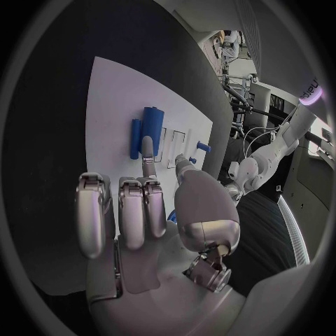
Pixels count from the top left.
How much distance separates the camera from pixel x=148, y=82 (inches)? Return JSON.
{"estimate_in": 5.1}
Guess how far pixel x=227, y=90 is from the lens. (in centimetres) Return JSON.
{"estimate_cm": 61.2}
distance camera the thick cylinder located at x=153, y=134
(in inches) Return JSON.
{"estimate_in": 5.4}
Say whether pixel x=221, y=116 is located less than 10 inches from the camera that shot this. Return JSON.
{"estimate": false}
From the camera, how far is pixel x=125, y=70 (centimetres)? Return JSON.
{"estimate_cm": 9.9}
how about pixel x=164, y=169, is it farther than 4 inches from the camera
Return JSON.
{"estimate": true}
